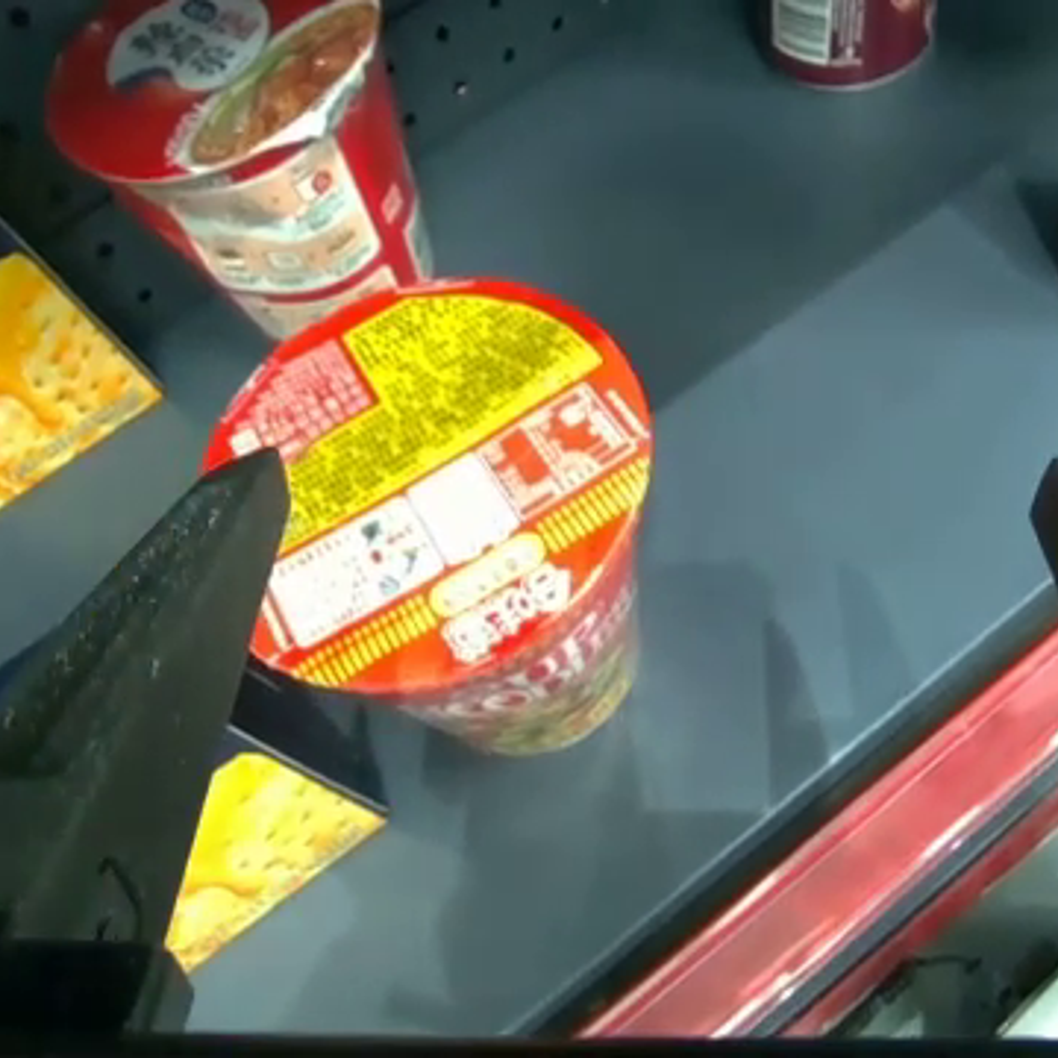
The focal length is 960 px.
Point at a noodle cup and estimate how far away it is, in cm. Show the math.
Position in the image: (221, 101)
Endpoints: (115, 186), (397, 128)
Apparent span = sqrt((397 - 115)**2 + (186 - 128)**2) = 288 px
Actual span ~ 8.3 cm
Distance from the camera = focal length * actual span / apparent span = 960 * 8.3 / 288 = 27.7 cm
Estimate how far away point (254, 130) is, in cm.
25.6
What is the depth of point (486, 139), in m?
0.394
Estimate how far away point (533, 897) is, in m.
0.257
